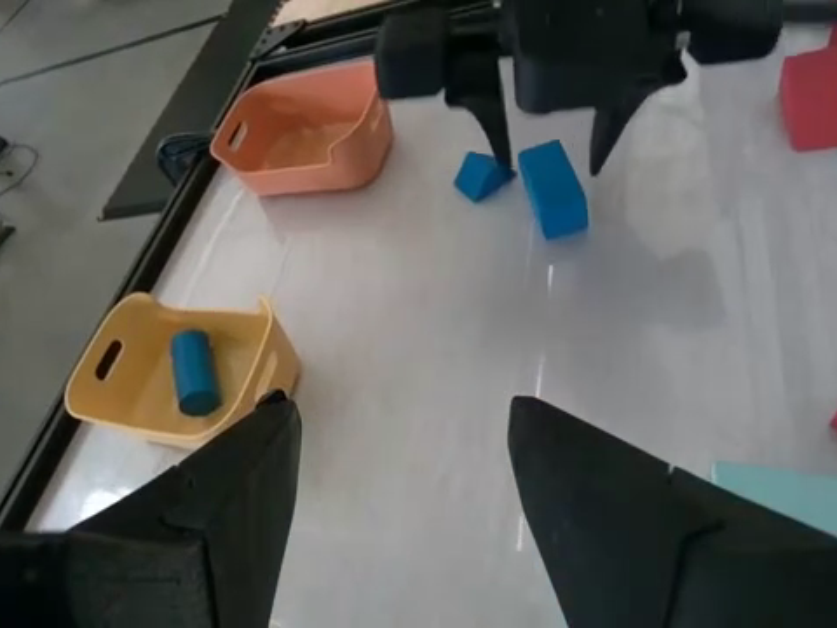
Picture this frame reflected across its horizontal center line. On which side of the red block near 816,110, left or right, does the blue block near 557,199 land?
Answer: Left.
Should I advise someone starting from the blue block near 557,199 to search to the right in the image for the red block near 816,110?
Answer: Yes.
